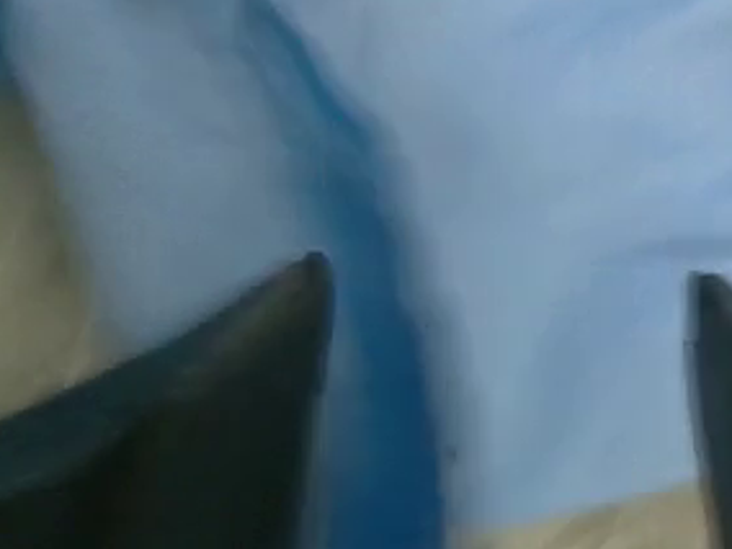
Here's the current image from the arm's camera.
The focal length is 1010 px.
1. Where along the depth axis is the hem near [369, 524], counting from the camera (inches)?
11.3 in
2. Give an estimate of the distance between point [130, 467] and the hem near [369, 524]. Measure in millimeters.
203 mm
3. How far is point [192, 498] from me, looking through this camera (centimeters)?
10.7 cm
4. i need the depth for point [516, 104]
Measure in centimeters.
29.5 cm
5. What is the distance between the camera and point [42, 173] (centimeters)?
24.5 cm
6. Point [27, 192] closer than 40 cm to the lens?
yes
